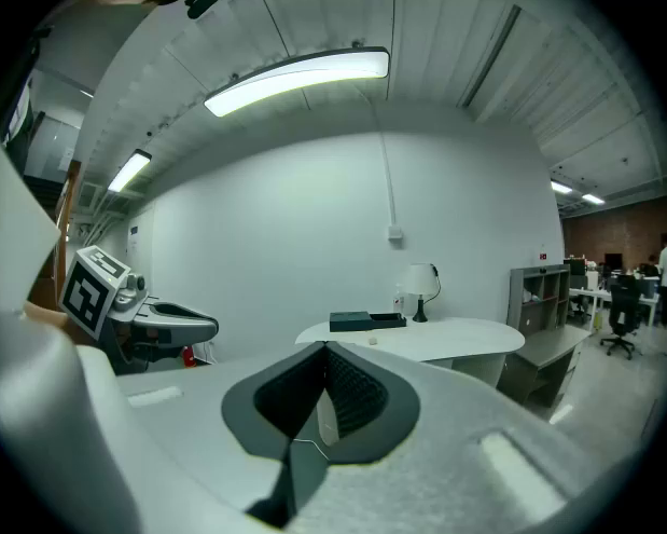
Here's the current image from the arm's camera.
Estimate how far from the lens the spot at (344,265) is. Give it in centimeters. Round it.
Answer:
That's 113 cm.
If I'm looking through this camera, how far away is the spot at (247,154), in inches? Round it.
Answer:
It's about 49 in away.
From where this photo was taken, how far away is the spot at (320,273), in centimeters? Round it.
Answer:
Somewhere near 116 cm.
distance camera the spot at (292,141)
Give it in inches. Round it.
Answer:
The camera is 46 in from the spot at (292,141).
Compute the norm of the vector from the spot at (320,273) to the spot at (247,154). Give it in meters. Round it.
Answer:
1.32 m or so.
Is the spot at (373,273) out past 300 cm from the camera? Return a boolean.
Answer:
false
